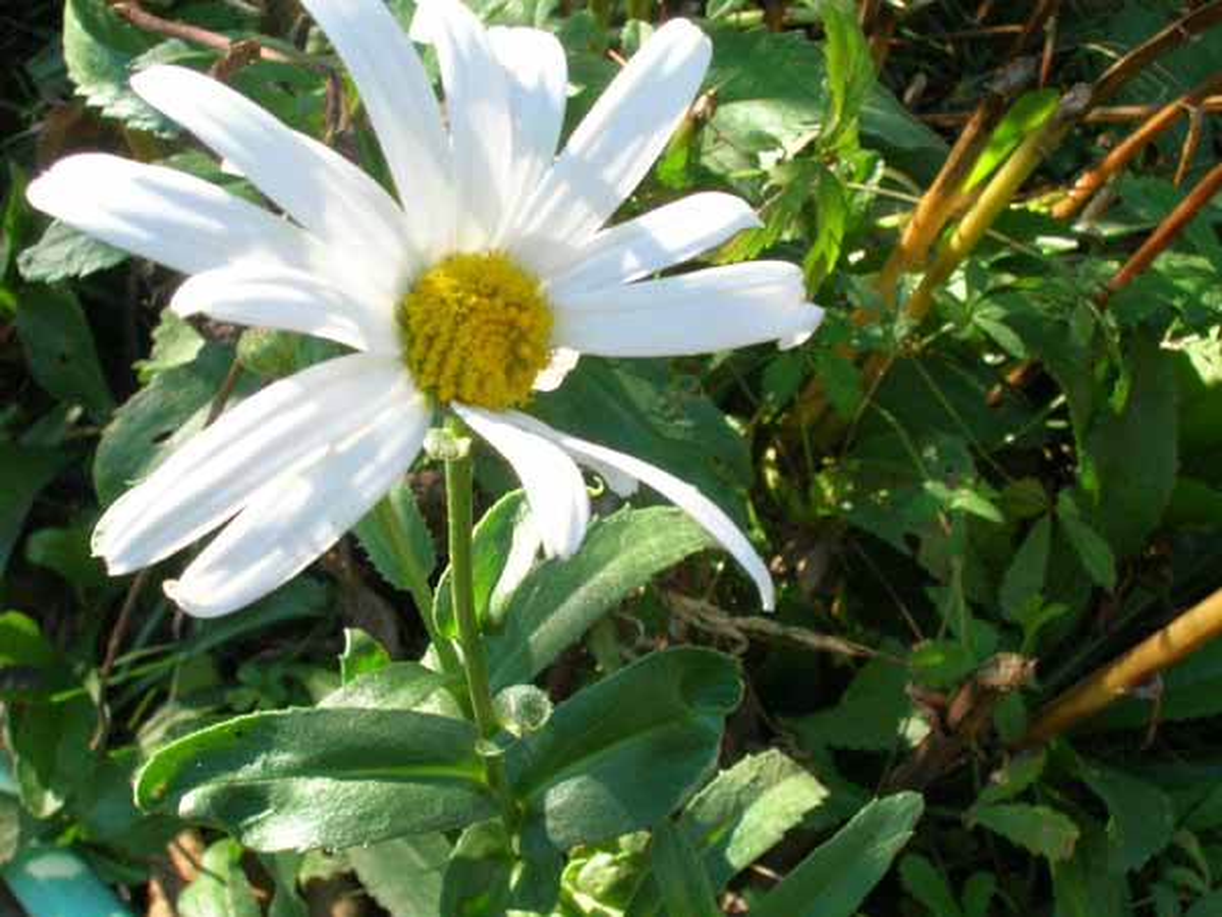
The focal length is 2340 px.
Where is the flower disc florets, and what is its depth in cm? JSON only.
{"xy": [475, 331], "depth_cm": 30.2}
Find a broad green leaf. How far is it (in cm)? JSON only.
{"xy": [320, 777], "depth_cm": 33.5}
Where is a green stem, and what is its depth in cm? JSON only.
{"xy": [467, 604], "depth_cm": 31.4}
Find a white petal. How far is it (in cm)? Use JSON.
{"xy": [245, 457], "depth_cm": 27.1}
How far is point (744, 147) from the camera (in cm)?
41.7
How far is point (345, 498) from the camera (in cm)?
27.6
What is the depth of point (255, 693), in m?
0.460
